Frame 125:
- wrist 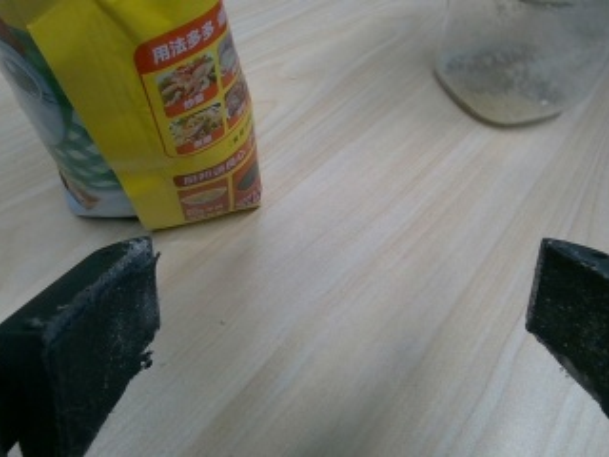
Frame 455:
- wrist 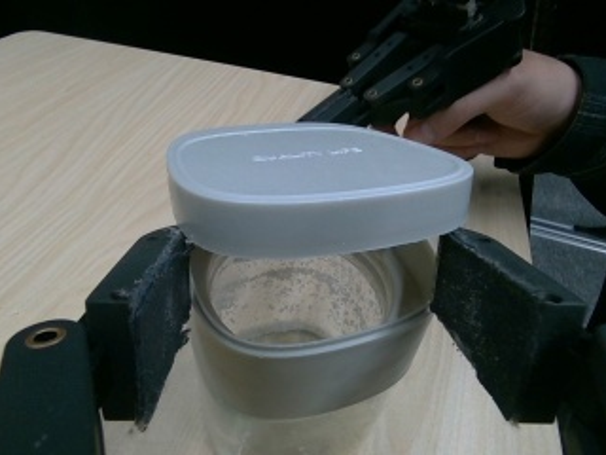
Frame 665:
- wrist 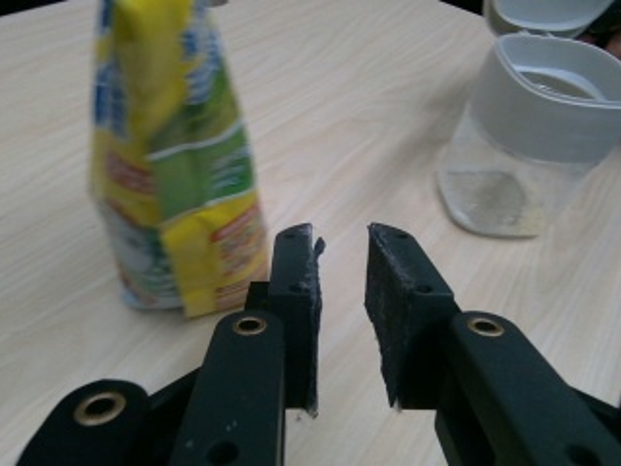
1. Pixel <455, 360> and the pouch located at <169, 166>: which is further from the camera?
The pouch located at <169, 166>.
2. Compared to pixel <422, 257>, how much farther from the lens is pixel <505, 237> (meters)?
About 0.196 m.
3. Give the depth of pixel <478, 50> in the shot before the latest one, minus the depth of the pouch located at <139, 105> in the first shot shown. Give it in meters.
0.114 m.
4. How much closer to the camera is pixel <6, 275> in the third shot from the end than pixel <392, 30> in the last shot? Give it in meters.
0.343 m.
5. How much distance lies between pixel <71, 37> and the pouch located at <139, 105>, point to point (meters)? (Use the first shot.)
About 0.022 m.
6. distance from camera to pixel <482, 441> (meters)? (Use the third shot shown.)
About 0.065 m.
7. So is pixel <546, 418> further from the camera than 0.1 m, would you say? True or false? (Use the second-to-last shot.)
False.
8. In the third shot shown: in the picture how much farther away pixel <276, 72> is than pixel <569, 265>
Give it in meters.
About 0.120 m.
